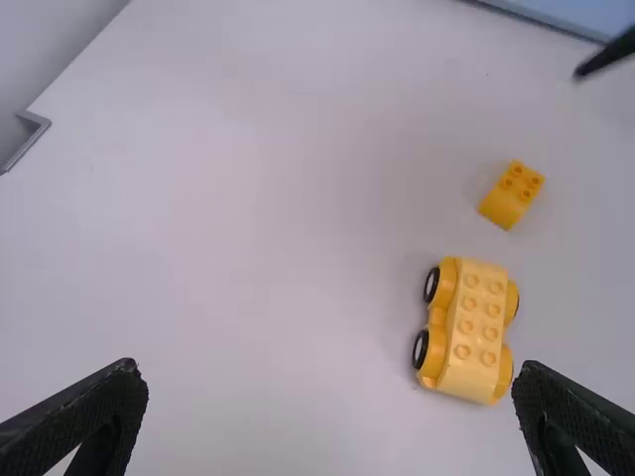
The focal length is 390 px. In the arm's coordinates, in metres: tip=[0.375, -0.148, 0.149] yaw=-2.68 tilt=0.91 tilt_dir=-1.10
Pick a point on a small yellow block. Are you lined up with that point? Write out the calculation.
Small yellow block: pixel (511, 194)
Spot straight below the gripper: (332, 413)
Gap right in the image ≈ 0.145 m
Gap up in the image ≈ 0.160 m
Image right, in the arm's axes = (cos(yaw), sin(yaw)) = (cos(-2.68), sin(-2.68)) = (-0.895, -0.445)
Image up, in the arm's axes = (-sin(yaw), cos(yaw)) = (0.445, -0.895)
Move = gap right × image right + gap up × image up = 0.145 × (-0.895, -0.445) + 0.160 × (0.445, -0.895) = (-0.059, -0.208) m
Target = tip + move = (0.375, -0.148) + (-0.059, -0.208) = (0.316, -0.356) m
Length of the move = √((-0.059)² + (-0.208)²) = 0.216 m
Lined up (within 0.02 m)? 0.216 ≥ 0.02, so no
